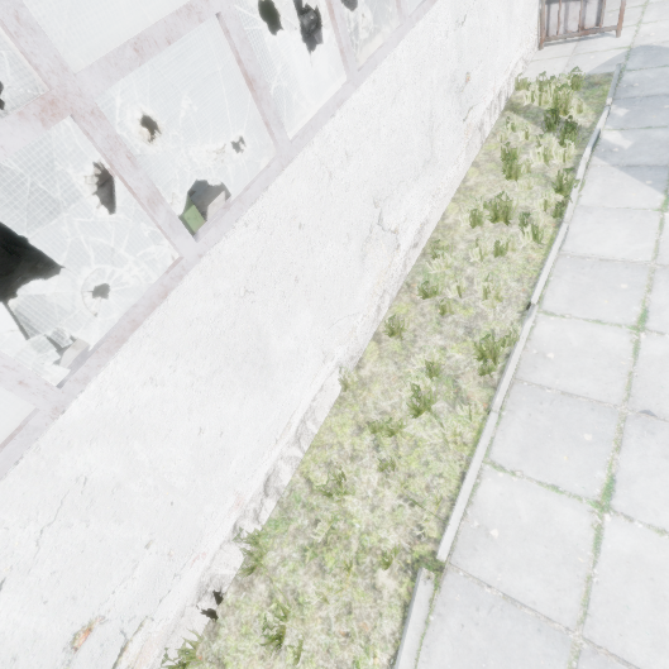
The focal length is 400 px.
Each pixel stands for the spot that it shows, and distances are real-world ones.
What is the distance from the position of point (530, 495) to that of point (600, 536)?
56cm

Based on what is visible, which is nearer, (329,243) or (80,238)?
(329,243)

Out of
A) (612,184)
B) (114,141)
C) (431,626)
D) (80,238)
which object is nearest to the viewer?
(114,141)

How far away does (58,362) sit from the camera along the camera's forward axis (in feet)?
24.2

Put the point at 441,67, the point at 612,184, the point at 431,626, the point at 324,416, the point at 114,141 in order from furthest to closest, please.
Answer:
the point at 612,184, the point at 441,67, the point at 324,416, the point at 431,626, the point at 114,141

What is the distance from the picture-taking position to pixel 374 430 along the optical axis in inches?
182

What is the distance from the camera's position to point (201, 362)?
3.19 metres

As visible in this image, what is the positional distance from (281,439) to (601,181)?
5805 mm

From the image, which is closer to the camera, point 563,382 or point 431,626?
point 431,626

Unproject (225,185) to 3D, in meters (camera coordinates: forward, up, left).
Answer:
(9.78, 3.72, 2.72)

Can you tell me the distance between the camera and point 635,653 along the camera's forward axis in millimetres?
3057

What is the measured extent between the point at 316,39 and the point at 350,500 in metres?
14.5

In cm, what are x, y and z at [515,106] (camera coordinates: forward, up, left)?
(794, 451, -355)

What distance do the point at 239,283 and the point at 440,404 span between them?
8.73 ft

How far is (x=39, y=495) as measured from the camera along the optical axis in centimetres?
240

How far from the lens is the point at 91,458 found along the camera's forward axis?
103 inches

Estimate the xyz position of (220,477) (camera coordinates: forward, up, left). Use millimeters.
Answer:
(3685, -1284, 1041)

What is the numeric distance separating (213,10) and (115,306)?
6.61 metres

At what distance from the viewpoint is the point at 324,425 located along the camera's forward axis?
4935 mm

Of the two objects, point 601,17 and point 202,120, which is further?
point 202,120

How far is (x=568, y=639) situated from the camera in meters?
3.20

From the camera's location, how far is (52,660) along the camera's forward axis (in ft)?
8.96

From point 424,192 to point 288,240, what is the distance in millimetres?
3032
